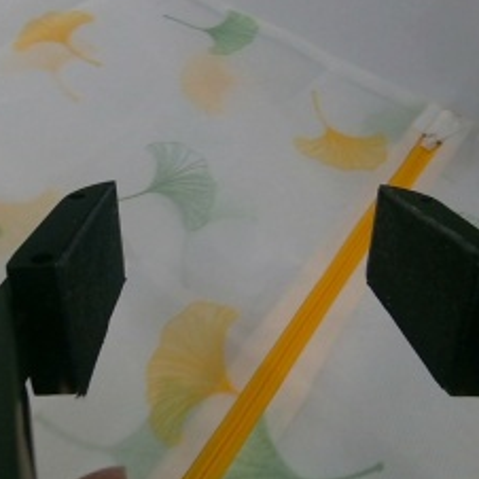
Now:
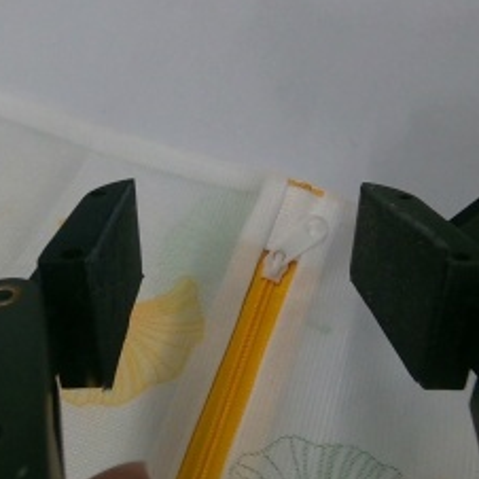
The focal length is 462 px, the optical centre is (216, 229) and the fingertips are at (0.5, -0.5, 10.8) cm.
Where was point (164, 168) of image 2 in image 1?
[368, 87]
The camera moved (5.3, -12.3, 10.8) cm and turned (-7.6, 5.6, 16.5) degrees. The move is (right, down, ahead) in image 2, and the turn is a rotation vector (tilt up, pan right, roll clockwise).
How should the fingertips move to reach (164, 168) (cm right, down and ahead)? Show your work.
Match in image 1: (368, 87)
Lens distortion: small
With the camera's turn undone = (368, 87) rotated by (7.6, -5.6, -16.5) degrees = (270, -11)
Shift in y = -11 − 168 = -179 px
Pixels from centre = -11 − 229 = -240 px
Depth = (focal length × move down − pixels from centre × move ahead) / shift = (462 × (-12.3) − (-240) × 10.8) / (-179) = (-5682.6 − (-2592)) / (-179) = -3090.6 / (-179) = 17.3 cm
Right of the camera = (x − centre x) × depth / focal length = (164 − 216) × 17.3 / 462 = -1.9 cm
Down from the camera = (y − centre y) × depth / focal length = (168 − 229) × 17.3 / 462 = -2.3 cm
From the fingertips = (right, down, depth) − fingertips = (-1.9, -2.3, 17.3) − (0.5, -0.5, 10.8) = (-2.4, -1.8, 6.5) cm
Between the fingers? no
